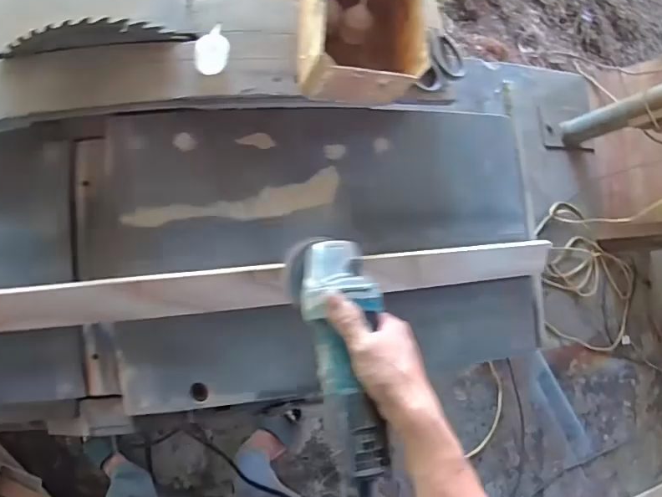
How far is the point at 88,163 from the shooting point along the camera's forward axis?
1.876 ft

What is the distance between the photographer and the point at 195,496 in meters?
1.269

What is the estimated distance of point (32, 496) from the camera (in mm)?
1073

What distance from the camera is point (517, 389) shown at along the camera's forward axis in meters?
1.564

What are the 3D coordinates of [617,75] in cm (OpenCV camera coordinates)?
(108.7, -68.8, 168.6)

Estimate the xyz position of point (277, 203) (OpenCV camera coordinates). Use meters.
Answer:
(-0.067, -0.055, 0.631)

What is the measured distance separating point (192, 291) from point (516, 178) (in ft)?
1.612

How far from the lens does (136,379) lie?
1.863ft

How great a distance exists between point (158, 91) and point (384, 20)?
29.1 centimetres

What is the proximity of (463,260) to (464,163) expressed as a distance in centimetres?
14.0

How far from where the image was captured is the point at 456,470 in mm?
425

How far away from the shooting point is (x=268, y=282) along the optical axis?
59.1 cm

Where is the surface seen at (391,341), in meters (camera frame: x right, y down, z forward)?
(0.055, 0.086, 0.470)

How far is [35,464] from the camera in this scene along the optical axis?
1243mm

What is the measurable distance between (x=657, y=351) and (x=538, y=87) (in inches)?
45.78

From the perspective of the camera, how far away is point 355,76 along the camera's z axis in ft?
1.721
